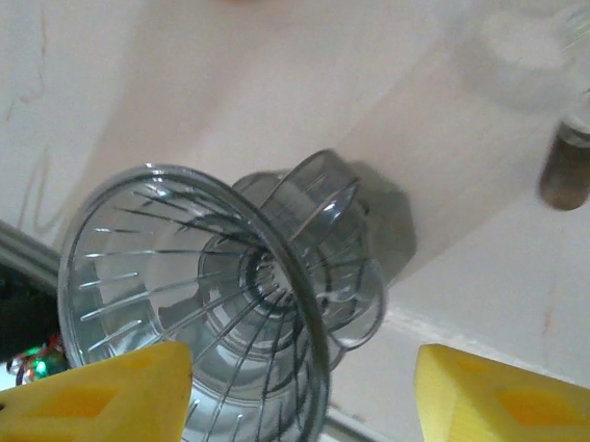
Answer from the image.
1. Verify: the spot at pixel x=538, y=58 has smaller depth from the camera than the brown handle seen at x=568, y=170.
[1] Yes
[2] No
[2]
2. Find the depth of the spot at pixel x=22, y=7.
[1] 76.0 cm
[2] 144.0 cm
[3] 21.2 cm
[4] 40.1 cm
[4]
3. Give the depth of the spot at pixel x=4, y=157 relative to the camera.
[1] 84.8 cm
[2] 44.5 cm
[2]
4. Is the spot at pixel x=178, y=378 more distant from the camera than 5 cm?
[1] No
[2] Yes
[2]
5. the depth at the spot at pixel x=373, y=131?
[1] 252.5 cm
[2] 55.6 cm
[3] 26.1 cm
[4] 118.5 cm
[3]
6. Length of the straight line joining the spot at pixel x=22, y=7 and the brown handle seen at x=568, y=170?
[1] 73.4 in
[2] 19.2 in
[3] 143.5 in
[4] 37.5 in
[2]
